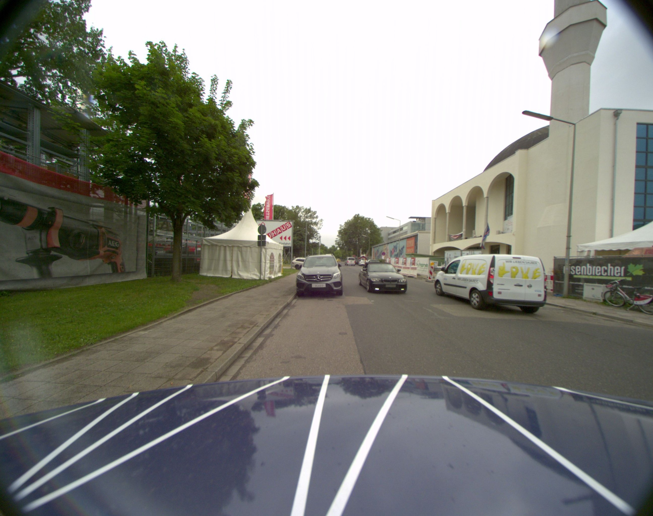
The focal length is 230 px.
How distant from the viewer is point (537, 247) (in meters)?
18.3

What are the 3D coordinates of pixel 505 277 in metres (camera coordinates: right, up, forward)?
(4.78, -0.46, 6.16)

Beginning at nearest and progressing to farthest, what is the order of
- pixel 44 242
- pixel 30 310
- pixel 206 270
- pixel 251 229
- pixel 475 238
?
pixel 30 310 → pixel 44 242 → pixel 206 270 → pixel 251 229 → pixel 475 238

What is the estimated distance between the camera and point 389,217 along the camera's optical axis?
3835cm

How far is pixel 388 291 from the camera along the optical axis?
1013 cm

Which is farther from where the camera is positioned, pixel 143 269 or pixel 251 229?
pixel 251 229

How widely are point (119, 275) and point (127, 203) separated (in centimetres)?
306

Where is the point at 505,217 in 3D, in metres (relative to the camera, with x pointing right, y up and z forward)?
(19.31, 4.68, 24.94)

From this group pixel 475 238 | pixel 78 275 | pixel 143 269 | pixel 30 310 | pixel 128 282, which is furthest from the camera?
pixel 475 238

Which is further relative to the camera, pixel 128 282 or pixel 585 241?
pixel 585 241

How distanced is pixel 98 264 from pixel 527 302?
14.3 m

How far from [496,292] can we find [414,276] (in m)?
15.0

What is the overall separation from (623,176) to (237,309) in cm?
2432

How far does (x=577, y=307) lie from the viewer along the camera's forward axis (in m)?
9.37

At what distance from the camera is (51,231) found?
7.30m

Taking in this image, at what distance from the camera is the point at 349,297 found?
9.80 meters

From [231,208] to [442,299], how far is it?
31.6ft

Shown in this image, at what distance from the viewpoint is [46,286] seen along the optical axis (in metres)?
7.13

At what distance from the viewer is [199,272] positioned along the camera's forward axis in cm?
1545

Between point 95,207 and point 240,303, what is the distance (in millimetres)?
6616

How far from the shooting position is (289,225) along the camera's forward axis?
25631 mm

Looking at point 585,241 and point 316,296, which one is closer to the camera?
point 316,296

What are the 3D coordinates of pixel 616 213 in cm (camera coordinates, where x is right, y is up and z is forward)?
(1878, 304, 1493)
